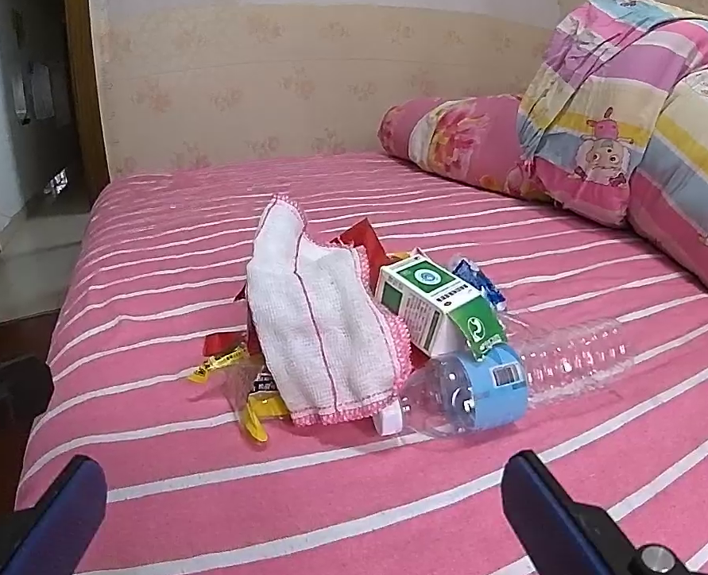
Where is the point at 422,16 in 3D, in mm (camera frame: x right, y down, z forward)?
(299, -1106, 1769)

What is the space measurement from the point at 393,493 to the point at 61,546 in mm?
240

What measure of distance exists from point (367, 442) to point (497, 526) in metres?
0.112

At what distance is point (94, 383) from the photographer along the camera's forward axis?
1.281 ft

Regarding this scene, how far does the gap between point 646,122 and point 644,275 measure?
0.234 meters

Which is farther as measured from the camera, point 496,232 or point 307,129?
point 307,129

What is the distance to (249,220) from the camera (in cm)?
83.4

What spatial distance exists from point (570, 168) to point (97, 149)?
4.865ft

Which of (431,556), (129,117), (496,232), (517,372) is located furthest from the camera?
(129,117)

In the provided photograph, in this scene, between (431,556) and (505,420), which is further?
(505,420)

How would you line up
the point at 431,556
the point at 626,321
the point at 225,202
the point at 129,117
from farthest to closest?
1. the point at 129,117
2. the point at 225,202
3. the point at 626,321
4. the point at 431,556

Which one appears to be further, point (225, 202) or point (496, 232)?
point (225, 202)

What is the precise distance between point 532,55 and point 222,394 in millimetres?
2253

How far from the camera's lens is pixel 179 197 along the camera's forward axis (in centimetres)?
103.5

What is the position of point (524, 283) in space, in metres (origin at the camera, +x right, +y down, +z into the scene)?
(0.213, -0.007, 0.589)

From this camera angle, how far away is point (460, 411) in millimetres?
322

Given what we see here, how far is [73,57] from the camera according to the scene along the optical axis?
133.5cm

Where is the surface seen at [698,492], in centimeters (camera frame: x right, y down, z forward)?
(25.5, 14.0, 26.8)

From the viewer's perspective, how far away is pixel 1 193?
2.640 metres

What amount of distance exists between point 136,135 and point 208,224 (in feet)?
3.180

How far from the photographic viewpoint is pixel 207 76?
155.7cm

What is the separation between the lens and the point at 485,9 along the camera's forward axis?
6.099ft

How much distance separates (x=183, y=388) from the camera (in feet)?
1.266
